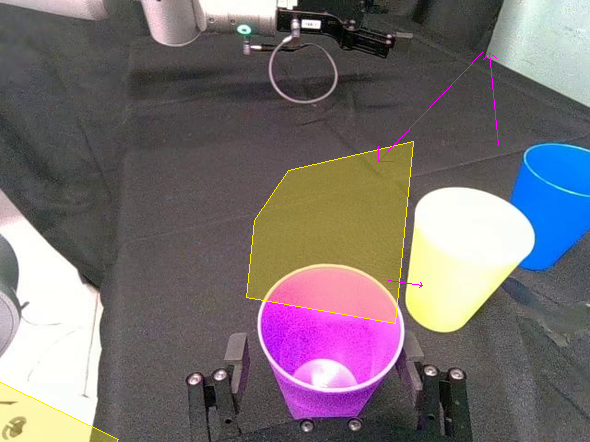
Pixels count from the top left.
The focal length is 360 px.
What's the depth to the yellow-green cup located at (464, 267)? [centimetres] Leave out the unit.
18.6
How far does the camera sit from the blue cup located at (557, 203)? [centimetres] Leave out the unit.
23.3
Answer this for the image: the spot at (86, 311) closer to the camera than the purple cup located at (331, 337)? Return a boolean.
false
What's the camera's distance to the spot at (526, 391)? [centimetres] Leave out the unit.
21.6
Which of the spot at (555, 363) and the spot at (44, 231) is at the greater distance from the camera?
spot at (44, 231)
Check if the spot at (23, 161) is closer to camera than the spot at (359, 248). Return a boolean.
false
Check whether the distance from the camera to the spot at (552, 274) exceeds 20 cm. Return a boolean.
true
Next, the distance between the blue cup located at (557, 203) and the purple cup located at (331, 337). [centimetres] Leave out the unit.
17.2
